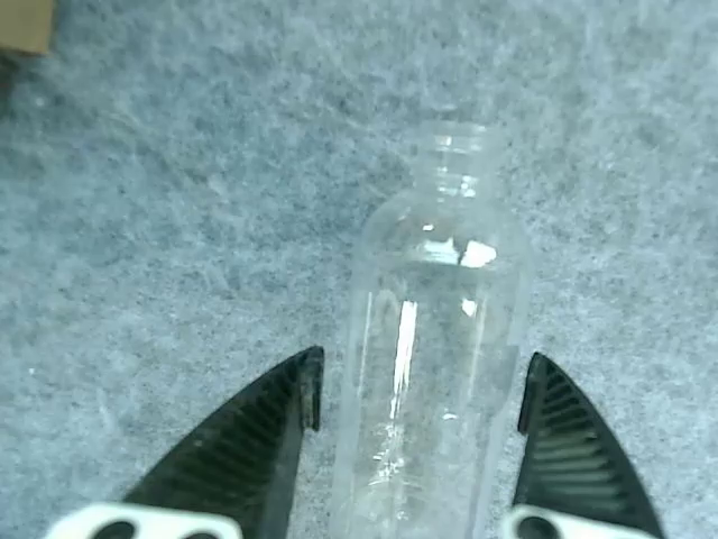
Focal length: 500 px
i need the depth for the point at 191,124
In mm, please.

122 mm

Next: the point at 572,304 or the point at 336,45, which is closer to the camera?

the point at 336,45

How far away from the viewer does the point at 429,482 sit (mm)?

148 mm

Quick check: how far is the point at 572,304 from the point at 583,39 (mm)?

68 mm

How far is the point at 254,359 from me, looking through this camera (mm)?

141 mm

Can you tell how far the point at 583,39 is from the camera (mm)?

123 mm

Give me the depth of the point at 336,201. In mm, please.

130 mm

